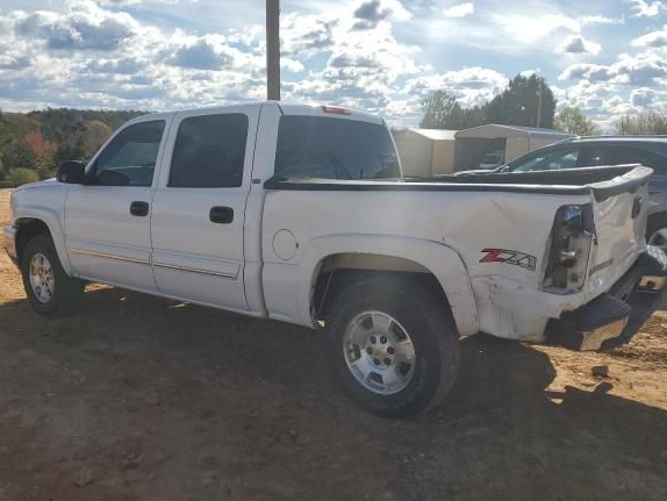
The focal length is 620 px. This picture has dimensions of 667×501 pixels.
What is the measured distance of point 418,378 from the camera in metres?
3.50

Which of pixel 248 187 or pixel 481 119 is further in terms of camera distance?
pixel 481 119

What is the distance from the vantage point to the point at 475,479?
10.00 ft

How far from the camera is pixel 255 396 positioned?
4.09m

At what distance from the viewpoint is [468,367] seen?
179 inches

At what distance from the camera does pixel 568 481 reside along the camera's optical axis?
3.02 metres

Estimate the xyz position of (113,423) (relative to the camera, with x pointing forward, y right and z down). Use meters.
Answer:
(3.69, -1.33, 1.05)

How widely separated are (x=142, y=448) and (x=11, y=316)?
3382mm

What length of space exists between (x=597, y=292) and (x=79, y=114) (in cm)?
8298

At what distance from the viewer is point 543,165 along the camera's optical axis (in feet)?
25.8

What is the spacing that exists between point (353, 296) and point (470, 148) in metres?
39.3

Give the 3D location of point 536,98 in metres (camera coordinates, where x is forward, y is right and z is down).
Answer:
(75.43, 24.59, -18.47)

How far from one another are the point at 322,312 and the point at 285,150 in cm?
115

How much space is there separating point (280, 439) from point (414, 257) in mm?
1285

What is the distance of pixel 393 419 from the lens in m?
3.64

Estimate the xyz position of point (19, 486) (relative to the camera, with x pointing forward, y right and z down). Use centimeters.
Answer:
(301, -156, 117)

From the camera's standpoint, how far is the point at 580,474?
10.1 ft

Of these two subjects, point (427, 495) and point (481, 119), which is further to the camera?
point (481, 119)

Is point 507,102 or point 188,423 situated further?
point 507,102

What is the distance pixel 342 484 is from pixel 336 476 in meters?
0.08

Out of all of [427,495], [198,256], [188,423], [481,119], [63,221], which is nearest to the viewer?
[427,495]

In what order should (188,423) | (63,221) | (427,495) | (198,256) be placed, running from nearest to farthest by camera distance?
(427,495) < (188,423) < (198,256) < (63,221)

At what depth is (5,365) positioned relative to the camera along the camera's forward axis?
15.3 feet
